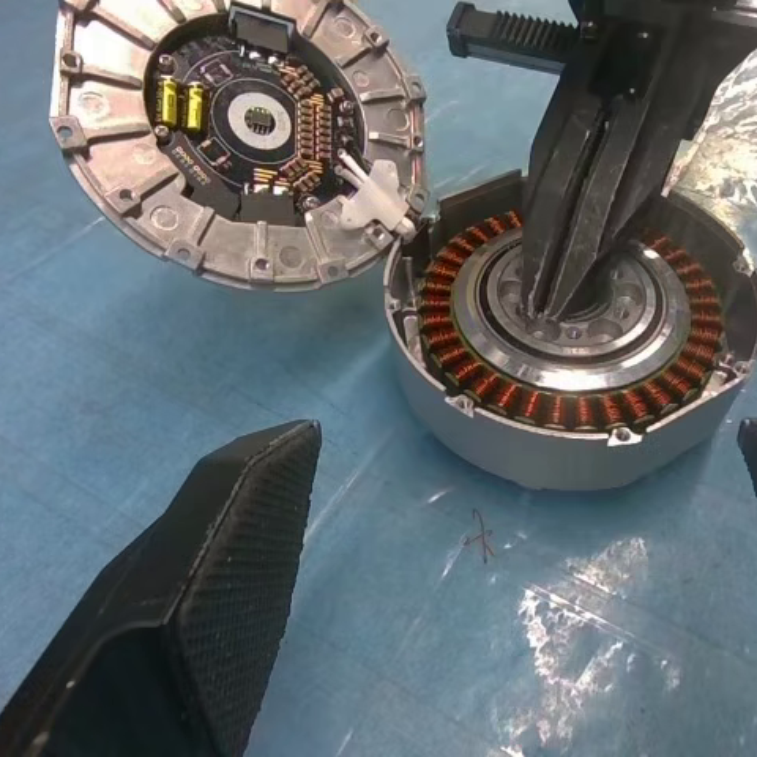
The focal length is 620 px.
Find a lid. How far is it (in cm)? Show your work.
Position in the image: (243, 134)
Edges: (60, 145), (423, 145)
Span in the image = 423 - 60 = 363 px
True span: about 8.8 cm
Distance = focal length * true span / span in the image = 620 * 8.8 / 363 = 15.0 cm
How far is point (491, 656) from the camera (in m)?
0.130
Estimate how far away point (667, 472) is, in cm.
15.2
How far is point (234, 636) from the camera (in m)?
0.070
